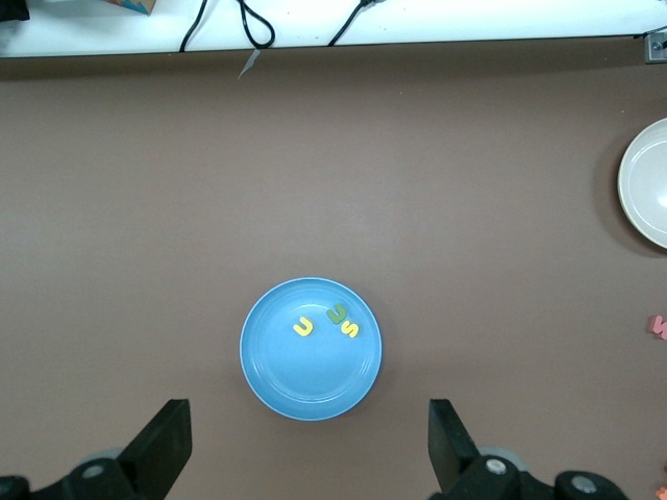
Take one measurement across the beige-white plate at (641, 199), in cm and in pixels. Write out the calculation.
Actual size ≈ 15.0 cm
Edge pixels: (641, 130), (641, 234)
Size in the image = 234 − 130 = 104 px
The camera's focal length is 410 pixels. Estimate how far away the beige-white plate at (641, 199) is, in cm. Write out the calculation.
Distance from the camera = focal length × actual size / size in the image = 410 × 15.0 / 104 = 59.1 cm
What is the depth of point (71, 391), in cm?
58.8
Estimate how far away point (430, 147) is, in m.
0.60
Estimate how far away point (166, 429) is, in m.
0.13
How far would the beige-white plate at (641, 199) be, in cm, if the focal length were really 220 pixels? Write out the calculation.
Distance from the camera = focal length × actual size / size in the image = 220 × 15.0 / 104 = 31.7 cm
